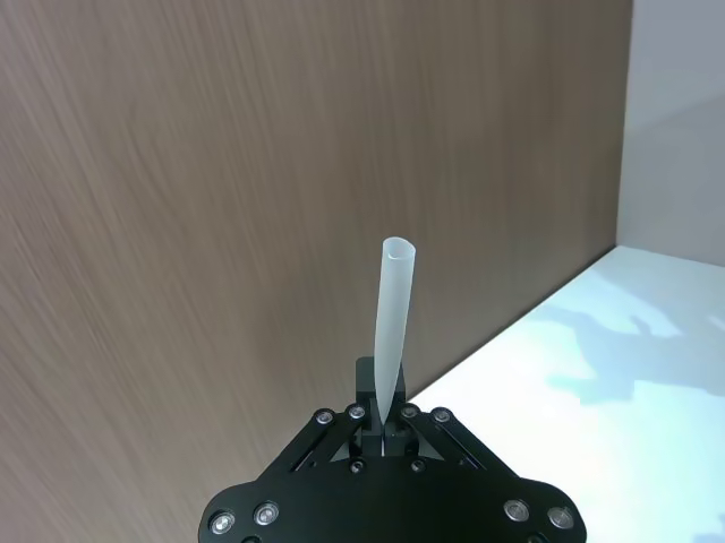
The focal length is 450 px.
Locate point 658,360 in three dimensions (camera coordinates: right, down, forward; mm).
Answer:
(356, 104, 529)

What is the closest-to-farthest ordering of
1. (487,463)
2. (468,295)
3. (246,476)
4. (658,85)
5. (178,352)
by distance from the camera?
1. (487,463)
2. (178,352)
3. (246,476)
4. (468,295)
5. (658,85)

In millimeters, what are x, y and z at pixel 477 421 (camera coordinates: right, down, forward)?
(127, 162, 488)

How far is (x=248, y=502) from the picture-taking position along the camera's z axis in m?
0.108

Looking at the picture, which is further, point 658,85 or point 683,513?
point 658,85

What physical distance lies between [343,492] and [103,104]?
0.276m

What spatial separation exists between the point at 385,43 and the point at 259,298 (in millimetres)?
245

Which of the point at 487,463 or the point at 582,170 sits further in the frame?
the point at 582,170

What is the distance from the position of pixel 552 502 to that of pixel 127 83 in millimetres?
312

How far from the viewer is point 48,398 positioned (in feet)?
0.993

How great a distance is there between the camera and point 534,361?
0.559m

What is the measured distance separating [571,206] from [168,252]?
56.3 cm

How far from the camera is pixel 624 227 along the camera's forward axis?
756 millimetres

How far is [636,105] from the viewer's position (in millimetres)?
652

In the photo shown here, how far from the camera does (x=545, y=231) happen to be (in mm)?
628

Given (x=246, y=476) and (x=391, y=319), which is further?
(x=246, y=476)

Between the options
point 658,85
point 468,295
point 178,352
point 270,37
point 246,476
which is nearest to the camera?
point 270,37

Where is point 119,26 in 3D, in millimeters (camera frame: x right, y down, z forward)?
(-147, -150, 267)

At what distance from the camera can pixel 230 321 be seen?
36.9 centimetres

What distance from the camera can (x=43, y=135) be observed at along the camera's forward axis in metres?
0.261

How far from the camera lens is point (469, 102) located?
464mm

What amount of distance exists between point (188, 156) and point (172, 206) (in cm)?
3.7

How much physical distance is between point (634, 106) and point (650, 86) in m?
0.033
